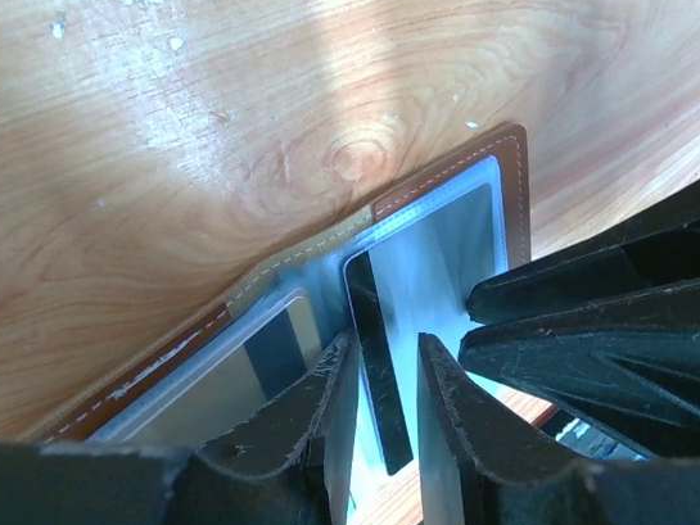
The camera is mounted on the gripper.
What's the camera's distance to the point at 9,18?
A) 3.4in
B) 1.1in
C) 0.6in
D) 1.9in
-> A) 3.4in
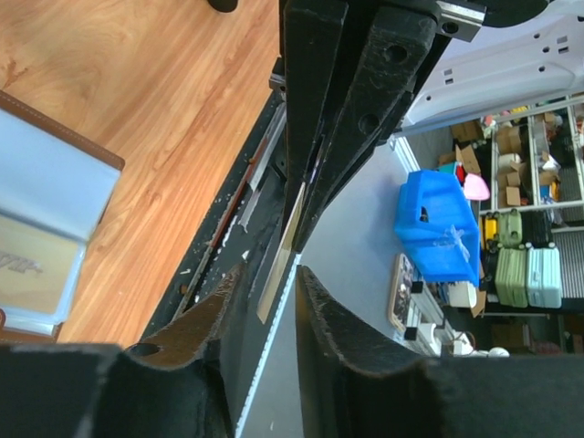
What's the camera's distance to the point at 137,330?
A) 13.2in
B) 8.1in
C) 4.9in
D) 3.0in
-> A) 13.2in
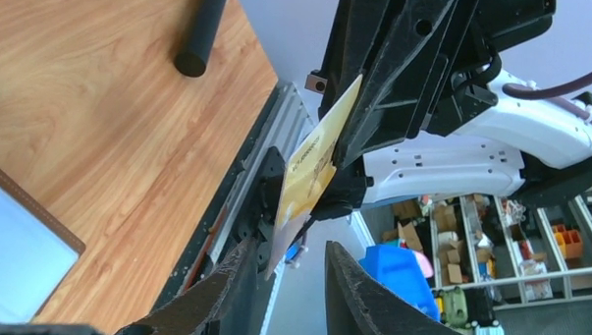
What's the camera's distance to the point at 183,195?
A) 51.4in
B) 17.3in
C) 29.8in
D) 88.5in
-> B) 17.3in
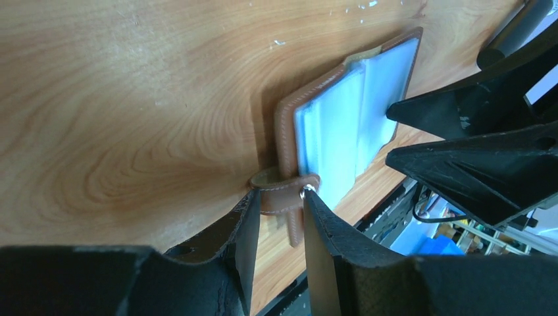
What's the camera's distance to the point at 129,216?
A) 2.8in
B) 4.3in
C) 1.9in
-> B) 4.3in
